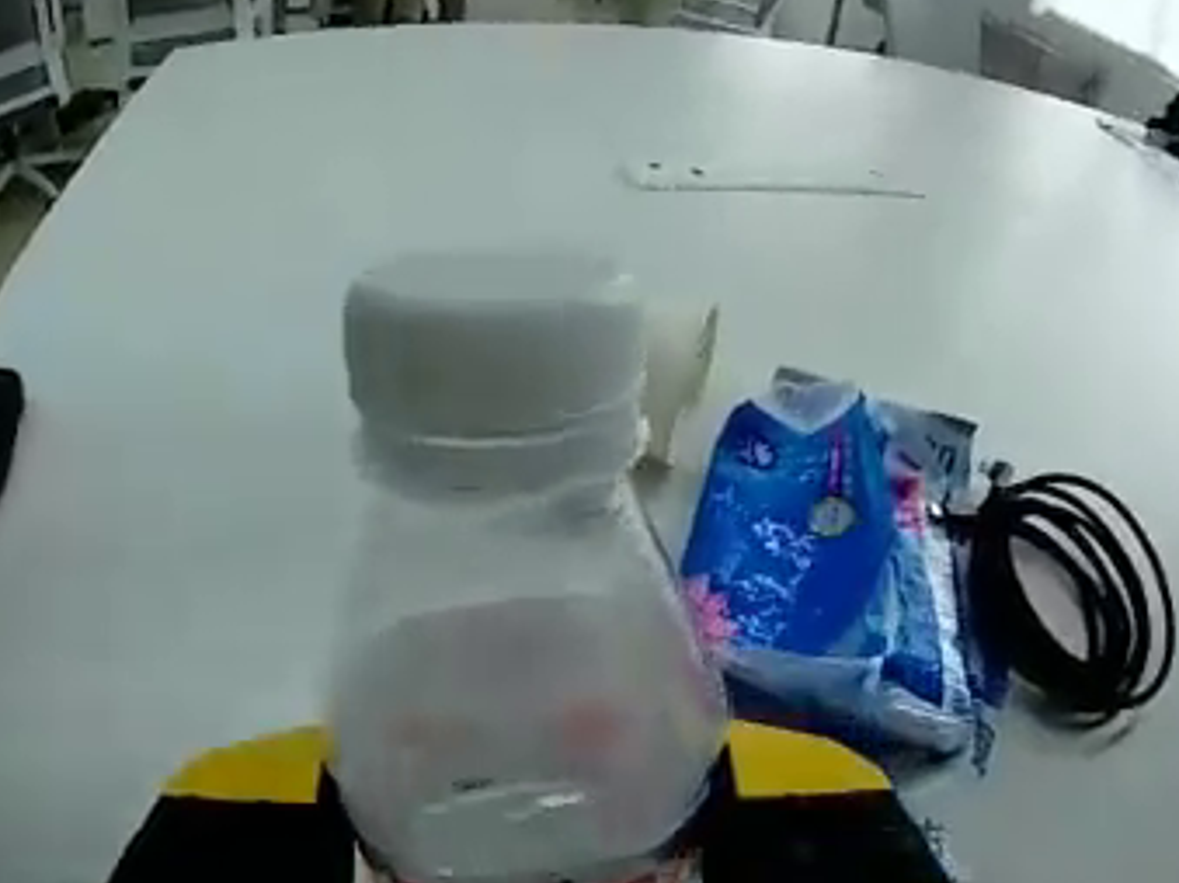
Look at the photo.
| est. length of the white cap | 29 millimeters |
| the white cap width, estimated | 18 millimeters |
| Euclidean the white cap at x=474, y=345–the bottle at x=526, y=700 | 39 millimeters |
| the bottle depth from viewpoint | 76 millimeters |
